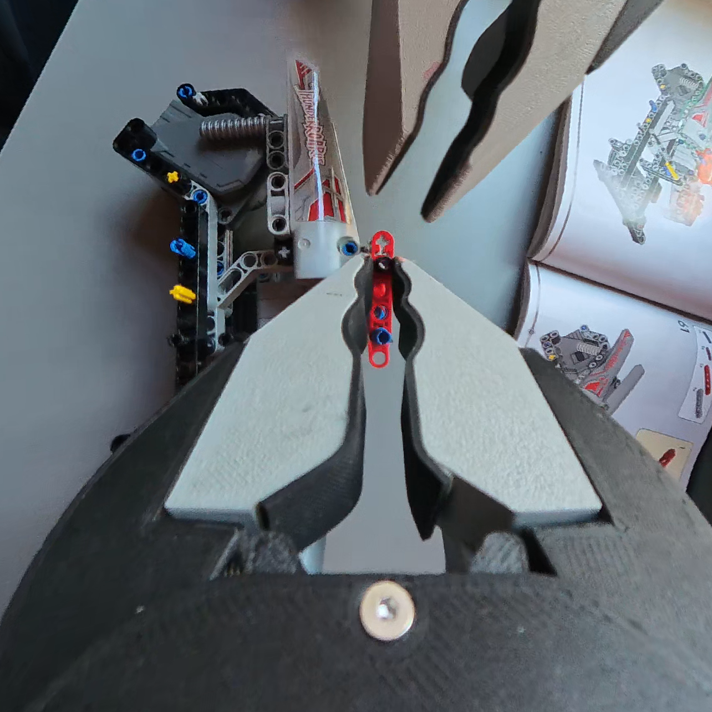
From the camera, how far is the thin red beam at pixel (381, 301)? Approximately 0.143 m.
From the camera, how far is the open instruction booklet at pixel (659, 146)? Approximately 0.227 m.
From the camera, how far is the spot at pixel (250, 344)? Approximately 0.098 m.
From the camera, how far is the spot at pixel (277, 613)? Approximately 0.054 m.
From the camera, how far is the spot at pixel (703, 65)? Approximately 0.236 m.
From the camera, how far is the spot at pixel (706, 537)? Approximately 0.062 m.
